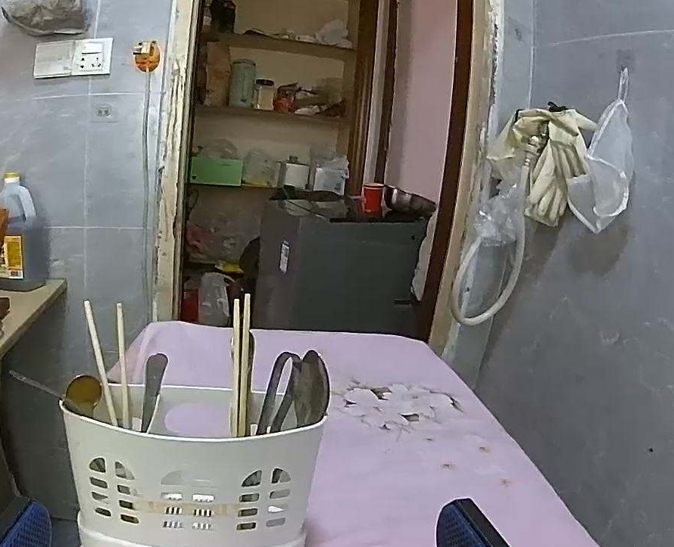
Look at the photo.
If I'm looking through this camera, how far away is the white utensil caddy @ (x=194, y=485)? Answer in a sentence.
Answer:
The distance from the camera to the white utensil caddy @ (x=194, y=485) comes out to 27.3 cm.
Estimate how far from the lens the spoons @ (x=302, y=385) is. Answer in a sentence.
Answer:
From the viewpoint of this photo, the spoons @ (x=302, y=385) are 31.7 cm away.
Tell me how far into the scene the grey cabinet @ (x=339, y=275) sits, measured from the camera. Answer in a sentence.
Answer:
The distance from the camera to the grey cabinet @ (x=339, y=275) comes out to 147.9 cm.
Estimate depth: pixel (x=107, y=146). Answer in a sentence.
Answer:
From the viewpoint of this photo, pixel (x=107, y=146) is 88.0 cm away.
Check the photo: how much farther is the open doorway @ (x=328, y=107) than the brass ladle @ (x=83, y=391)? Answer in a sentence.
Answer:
Behind the brass ladle @ (x=83, y=391), at a greater camera distance, sits the open doorway @ (x=328, y=107), by 198.9 cm.
